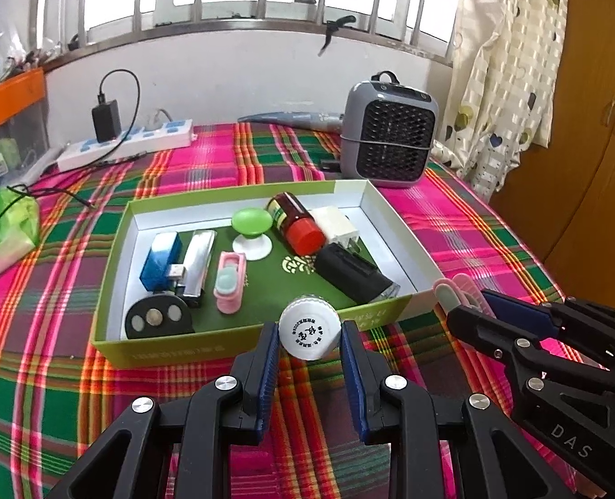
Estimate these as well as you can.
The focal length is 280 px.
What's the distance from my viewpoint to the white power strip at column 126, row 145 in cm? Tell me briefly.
Looks like 35.3 cm.
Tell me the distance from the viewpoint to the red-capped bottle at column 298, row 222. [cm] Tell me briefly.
22.4 cm, roughly.
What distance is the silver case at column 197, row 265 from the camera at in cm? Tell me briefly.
20.3 cm, roughly.
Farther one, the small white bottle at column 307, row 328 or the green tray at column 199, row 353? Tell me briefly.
Probably the green tray.
